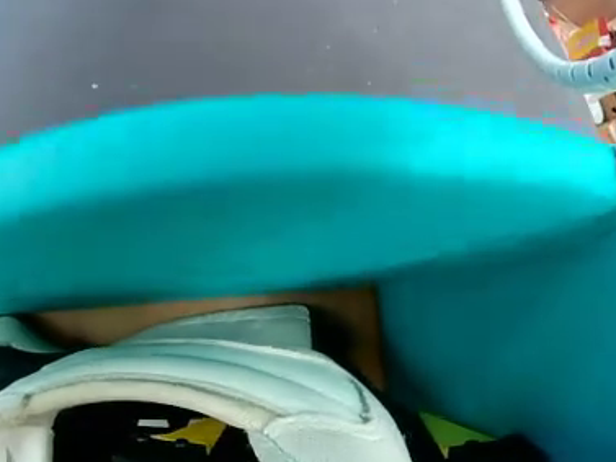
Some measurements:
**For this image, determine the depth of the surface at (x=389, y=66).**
7.7 inches, roughly.

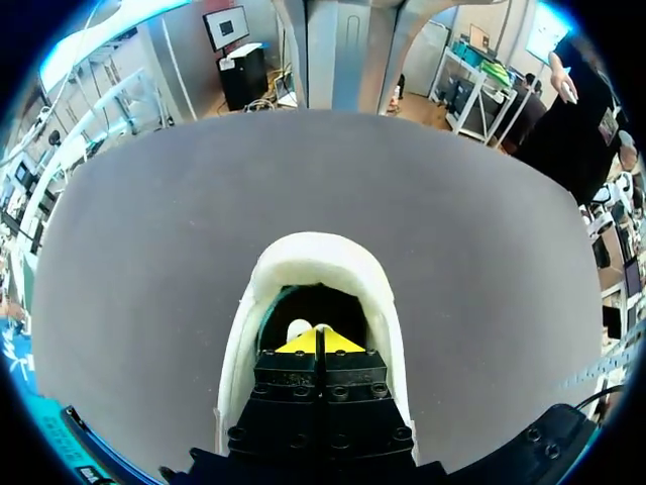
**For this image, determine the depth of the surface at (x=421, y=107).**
64.5 inches, roughly.

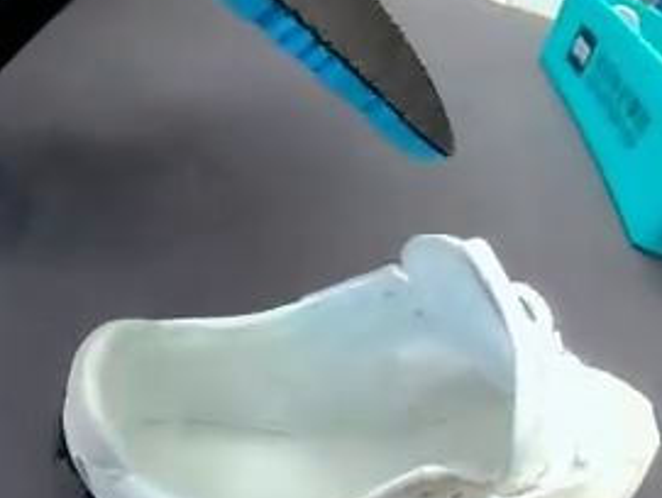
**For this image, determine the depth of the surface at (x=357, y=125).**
17.5 inches, roughly.

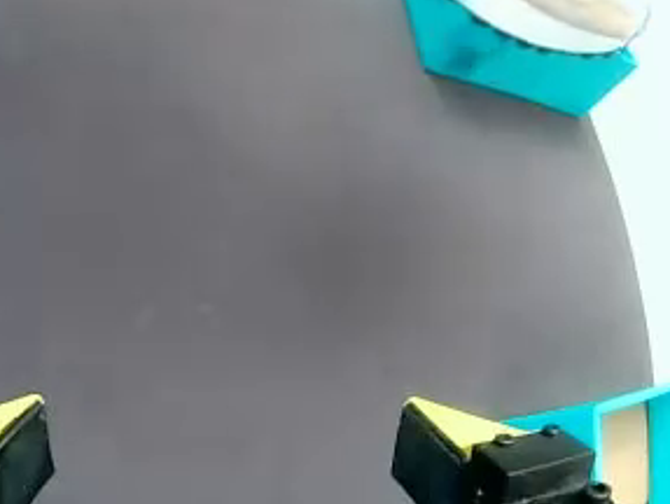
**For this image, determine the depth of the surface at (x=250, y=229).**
16.4 inches, roughly.

